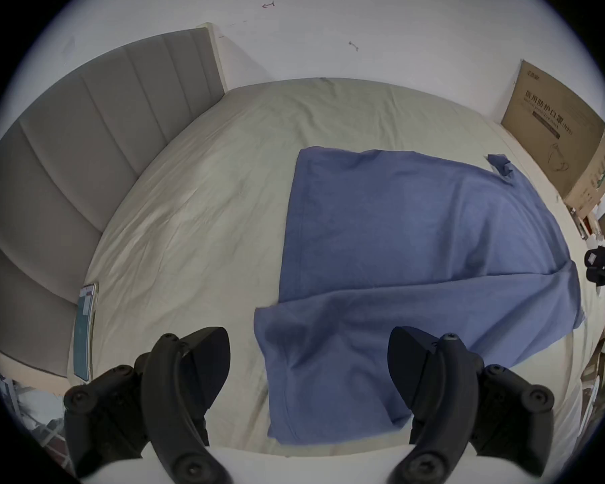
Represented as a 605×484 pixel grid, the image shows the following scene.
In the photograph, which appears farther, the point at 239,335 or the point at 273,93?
the point at 273,93

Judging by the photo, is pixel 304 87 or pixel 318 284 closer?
pixel 318 284

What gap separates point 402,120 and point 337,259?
1.340 ft

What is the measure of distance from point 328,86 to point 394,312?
0.72 m

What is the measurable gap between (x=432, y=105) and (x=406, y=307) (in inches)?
28.57

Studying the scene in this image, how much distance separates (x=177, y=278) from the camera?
0.19 meters

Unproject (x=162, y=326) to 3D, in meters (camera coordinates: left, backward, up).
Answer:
(0.153, -0.159, -0.091)

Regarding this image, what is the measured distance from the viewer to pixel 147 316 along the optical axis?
0.17 meters

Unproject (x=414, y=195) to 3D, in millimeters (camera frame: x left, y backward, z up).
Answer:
(-152, -227, 64)

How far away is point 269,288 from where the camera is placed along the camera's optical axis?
17.7 cm

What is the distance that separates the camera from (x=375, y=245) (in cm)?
19.3

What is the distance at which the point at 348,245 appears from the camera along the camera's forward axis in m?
0.20

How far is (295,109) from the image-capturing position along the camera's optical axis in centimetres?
40.2

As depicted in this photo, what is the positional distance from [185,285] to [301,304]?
0.430 ft

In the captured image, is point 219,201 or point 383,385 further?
point 219,201

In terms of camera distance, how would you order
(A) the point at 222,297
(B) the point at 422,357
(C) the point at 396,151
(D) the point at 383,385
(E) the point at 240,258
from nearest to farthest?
(B) the point at 422,357, (D) the point at 383,385, (A) the point at 222,297, (E) the point at 240,258, (C) the point at 396,151

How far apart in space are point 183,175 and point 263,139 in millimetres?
164

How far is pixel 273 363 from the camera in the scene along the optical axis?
0.14 metres

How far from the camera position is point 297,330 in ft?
0.51

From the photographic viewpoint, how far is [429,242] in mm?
190

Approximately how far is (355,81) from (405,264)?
0.81 metres

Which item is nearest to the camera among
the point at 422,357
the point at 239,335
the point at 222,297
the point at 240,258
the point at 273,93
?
the point at 422,357

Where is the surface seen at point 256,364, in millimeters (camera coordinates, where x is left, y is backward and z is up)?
(40, -141, -105)
